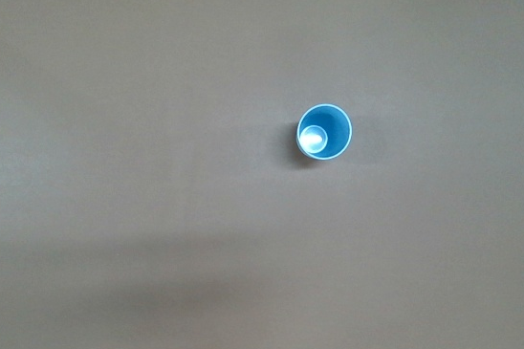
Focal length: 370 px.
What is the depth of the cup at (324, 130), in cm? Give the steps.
Physical size: about 8.8 cm
Opposite edges: (324, 103), (324, 159)
Size in pixels = 159 - 103 = 56 px
Distance = focal length * physical size / size in pixels = 370 * 8.8 / 56 = 58.1 cm
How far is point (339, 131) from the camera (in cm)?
58.6
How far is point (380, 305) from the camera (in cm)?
67.5
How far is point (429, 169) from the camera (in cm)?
64.0
